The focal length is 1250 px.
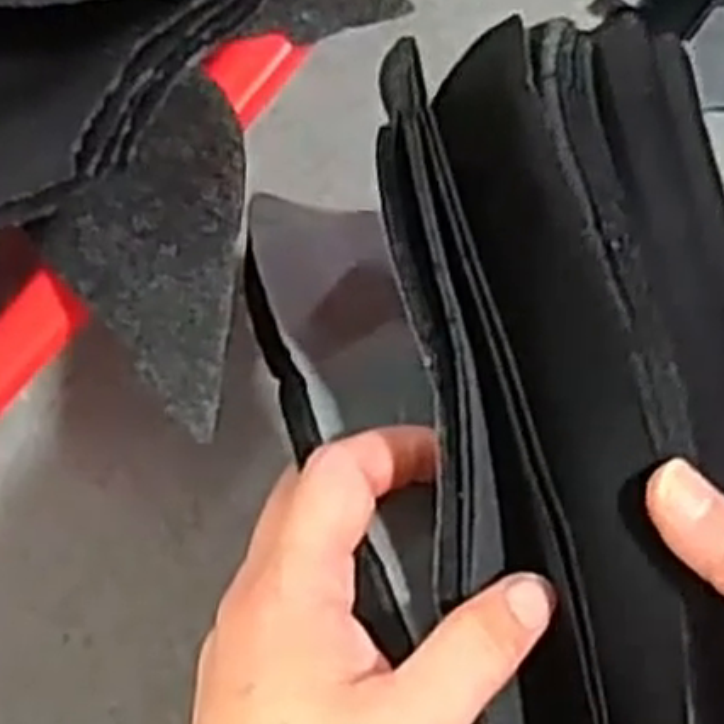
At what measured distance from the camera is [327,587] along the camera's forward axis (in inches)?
12.08

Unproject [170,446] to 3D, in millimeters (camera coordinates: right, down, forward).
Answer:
(-79, 35, 520)

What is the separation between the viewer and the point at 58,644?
0.523 m

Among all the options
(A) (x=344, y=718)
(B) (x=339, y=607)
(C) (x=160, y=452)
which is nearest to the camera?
(A) (x=344, y=718)

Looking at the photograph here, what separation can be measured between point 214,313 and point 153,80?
0.069 meters

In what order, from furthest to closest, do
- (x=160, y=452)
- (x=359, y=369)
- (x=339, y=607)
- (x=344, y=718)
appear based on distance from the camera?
(x=160, y=452), (x=359, y=369), (x=339, y=607), (x=344, y=718)

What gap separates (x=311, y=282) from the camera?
38.1 centimetres

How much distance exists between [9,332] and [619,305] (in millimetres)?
194

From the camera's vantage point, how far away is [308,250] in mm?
392

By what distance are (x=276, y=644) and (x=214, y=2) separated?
17.2cm

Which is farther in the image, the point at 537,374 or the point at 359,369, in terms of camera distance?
the point at 359,369

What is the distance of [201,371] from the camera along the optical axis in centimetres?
35.8

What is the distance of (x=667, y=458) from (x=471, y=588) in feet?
0.196

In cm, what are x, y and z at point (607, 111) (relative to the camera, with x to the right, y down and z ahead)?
(6.0, -6.1, 30.5)

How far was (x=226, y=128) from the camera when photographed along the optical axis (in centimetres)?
36.7

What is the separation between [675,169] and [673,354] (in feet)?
0.149

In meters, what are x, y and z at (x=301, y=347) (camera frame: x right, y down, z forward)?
(-0.017, -0.004, 0.360)

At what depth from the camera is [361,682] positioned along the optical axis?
0.292 meters

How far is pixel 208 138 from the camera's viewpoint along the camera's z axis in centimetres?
37.1

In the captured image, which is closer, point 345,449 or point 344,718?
point 344,718

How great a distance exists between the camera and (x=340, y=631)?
305 millimetres

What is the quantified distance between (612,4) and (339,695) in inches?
13.84

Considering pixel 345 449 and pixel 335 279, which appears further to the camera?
pixel 335 279
